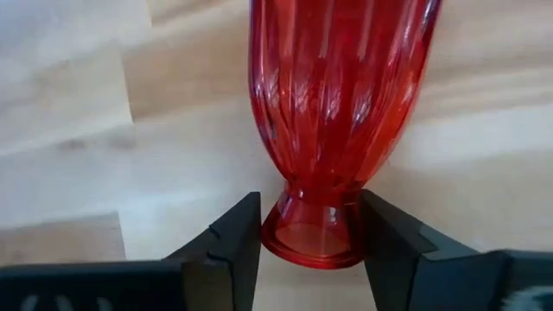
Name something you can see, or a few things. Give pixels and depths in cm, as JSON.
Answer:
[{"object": "red vase", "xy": [336, 95], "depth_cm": 7.2}]

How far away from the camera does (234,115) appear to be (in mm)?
128

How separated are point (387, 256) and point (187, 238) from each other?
99mm

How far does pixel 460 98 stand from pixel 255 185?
3.48 inches

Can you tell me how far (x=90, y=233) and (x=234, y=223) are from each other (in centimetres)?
12.9

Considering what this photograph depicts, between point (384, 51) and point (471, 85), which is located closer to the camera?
point (384, 51)

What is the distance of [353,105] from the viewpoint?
7.2cm

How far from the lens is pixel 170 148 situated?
13.9 cm

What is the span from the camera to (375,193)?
0.368 ft

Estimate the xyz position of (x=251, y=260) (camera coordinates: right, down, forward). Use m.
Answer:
(-0.009, 0.031, 0.083)

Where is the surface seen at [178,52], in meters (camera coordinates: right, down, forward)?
(-0.050, -0.050, 0.135)

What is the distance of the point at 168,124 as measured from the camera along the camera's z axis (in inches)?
5.45

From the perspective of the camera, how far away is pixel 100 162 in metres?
0.15

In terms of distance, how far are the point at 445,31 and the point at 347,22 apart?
2.33 inches

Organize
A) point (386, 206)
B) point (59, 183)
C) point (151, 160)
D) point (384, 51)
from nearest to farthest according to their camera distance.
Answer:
point (384, 51) → point (386, 206) → point (151, 160) → point (59, 183)

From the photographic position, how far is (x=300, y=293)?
0.406ft

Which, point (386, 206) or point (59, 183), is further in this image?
point (59, 183)

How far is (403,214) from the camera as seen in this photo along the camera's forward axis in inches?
3.30
